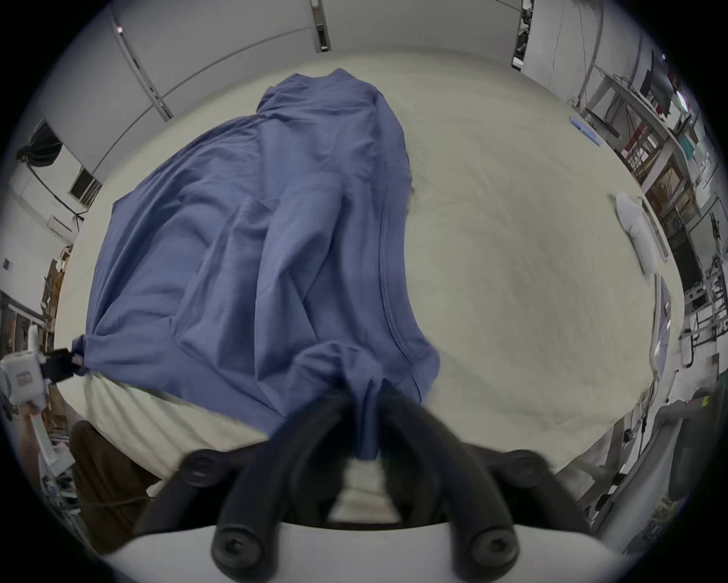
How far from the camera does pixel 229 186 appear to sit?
167mm

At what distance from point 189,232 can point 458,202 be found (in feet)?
0.828

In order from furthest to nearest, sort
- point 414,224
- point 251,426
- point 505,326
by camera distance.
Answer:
point 414,224 > point 505,326 > point 251,426

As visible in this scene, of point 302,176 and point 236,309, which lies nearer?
point 236,309

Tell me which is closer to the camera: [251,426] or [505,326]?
[251,426]

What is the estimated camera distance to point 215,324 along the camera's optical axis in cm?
12.4

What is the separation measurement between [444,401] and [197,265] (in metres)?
0.221

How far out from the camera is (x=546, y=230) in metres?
0.152

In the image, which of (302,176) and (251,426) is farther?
(302,176)

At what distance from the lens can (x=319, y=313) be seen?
0.417 feet

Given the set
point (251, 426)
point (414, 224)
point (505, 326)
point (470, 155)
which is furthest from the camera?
point (470, 155)

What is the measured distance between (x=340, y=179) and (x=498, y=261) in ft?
0.447

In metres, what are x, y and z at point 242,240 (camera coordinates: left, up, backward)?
(0.091, 0.038, -0.143)

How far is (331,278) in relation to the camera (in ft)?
0.438

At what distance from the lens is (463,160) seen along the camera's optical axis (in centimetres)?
18.0

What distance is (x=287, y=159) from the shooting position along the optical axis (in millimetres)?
165

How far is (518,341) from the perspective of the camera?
0.420 feet

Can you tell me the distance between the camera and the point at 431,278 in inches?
5.79

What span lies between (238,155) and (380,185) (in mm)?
169

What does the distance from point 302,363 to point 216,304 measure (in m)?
0.080

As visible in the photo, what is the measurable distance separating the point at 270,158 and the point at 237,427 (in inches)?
8.98

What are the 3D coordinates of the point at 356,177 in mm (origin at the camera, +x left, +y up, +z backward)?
(6, 88, -152)

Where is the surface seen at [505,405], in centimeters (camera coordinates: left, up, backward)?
(-9.9, -7.9, -11.6)
